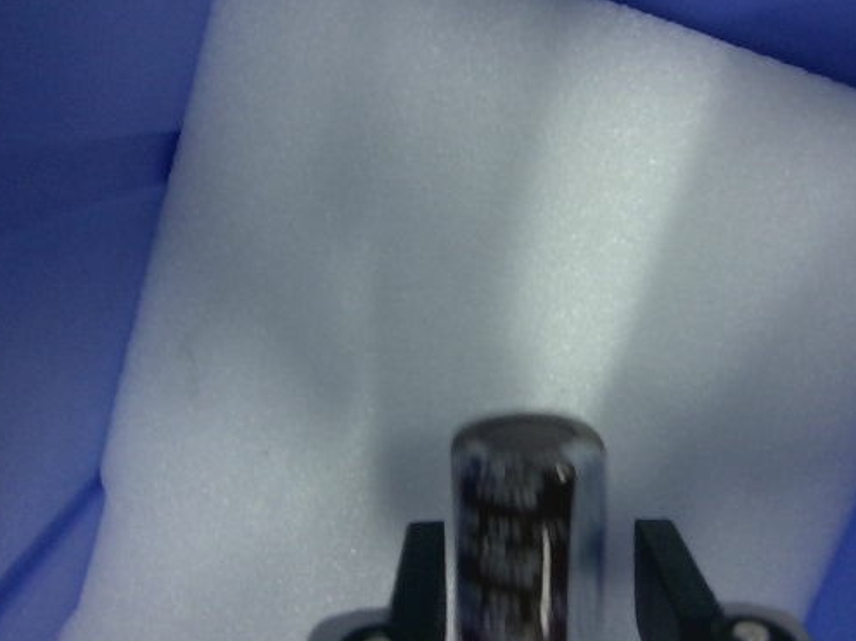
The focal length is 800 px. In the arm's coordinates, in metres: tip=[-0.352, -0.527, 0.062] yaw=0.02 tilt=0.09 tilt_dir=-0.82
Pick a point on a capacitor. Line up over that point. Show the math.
Capacitor: at (528, 470)
Where the gripper would land: (540, 567)
Error right in the picture: about -0.003 m
Error up in the picture: about 0.022 m
Picture right, in the arm's axes = (cos(yaw), sin(yaw)) = (cos(0.02), sin(0.02)) = (1.000, 0.020)
Picture up, in the arm's axes = (-sin(yaw), cos(yaw)) = (-0.020, 1.000)
Move = error right * picture right + error up * picture up = -0.003 * (1.000, 0.020) + 0.022 * (-0.020, 1.000) = (-0.003, 0.022) m
Target = tip + move = (-0.352, -0.527) + (-0.003, 0.022) = (-0.355, -0.505) m
Length of the move = sqrt((-0.003)^2 + 0.022^2) = 0.022 m
Lined up before the move (within 0.02 m)? 0.022 >= 0.02, so no
